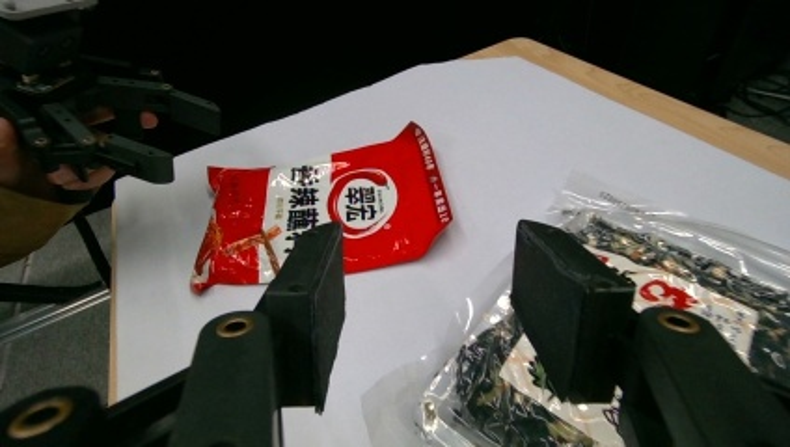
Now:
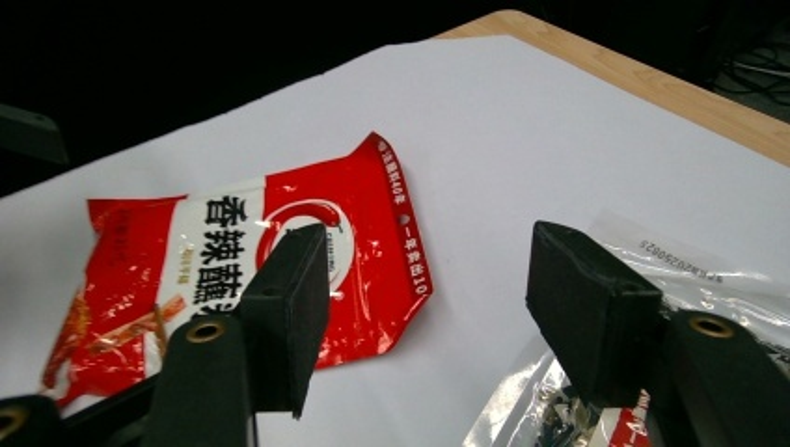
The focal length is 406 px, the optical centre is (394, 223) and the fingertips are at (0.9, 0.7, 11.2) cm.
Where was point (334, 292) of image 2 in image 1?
[383, 224]
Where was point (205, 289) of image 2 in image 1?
[294, 222]
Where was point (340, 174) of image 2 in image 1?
[386, 151]
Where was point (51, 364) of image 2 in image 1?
[200, 259]
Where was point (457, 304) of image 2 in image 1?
[469, 232]
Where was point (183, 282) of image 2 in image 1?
[278, 217]
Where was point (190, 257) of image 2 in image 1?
[282, 203]
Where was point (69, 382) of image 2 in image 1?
[209, 273]
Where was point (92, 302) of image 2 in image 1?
[221, 225]
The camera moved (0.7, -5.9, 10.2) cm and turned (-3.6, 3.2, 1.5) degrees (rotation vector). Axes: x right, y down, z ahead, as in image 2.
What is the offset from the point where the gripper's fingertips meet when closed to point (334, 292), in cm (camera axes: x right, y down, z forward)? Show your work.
Same point in image 1: (383, 224)
Lens distortion: small
Corrected for the turn = (383, 224) rotated by (3.6, -3.2, -1.5) degrees = (360, 199)
Parallax in y = 199 - 292 = -93 px
Pixels from centre = 199 - 223 = -24 px
Depth = (focal length * move down - pixels from centre * move ahead) / parallax = (406 * (-5.9) - (-24) * 10.2) / (-93) = (-2395.4 - (-244.8)) / (-93) = -2150.6 / (-93) = 23.1 cm
Right of the camera = (x - centre x) * depth / focal length = (334 - 394) * 23.1 / 406 = -3.4 cm
Down from the camera = (y - centre y) * depth / focal length = (292 - 223) * 23.1 / 406 = 3.9 cm
From the fingertips = (right, down, depth) - fingertips = (-3.4, 3.9, 23.1) - (0.9, 0.7, 11.2) = (-4.3, 3.2, 11.9) cm
Between the fingers? no
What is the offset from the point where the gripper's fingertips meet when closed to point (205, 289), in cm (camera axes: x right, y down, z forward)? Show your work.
Same point in image 1: (294, 222)
Lens distortion: small
Corrected for the turn = (294, 222) rotated by (3.6, -3.2, -1.5) degrees = (269, 199)
Parallax in y = 199 - 289 = -90 px
Pixels from centre = 199 - 223 = -24 px
Depth = (focal length * move down - pixels from centre * move ahead) / parallax = (406 * (-5.9) - (-24) * 10.2) / (-90) = (-2395.4 - (-244.8)) / (-90) = -2150.6 / (-90) = 23.9 cm
Right of the camera = (x - centre x) * depth / focal length = (205 - 394) * 23.9 / 406 = -11.1 cm
Down from the camera = (y - centre y) * depth / focal length = (289 - 223) * 23.9 / 406 = 3.9 cm
From the fingertips = (right, down, depth) - fingertips = (-11.1, 3.9, 23.9) - (0.9, 0.7, 11.2) = (-12.0, 3.2, 12.7) cm
Between the fingers? no
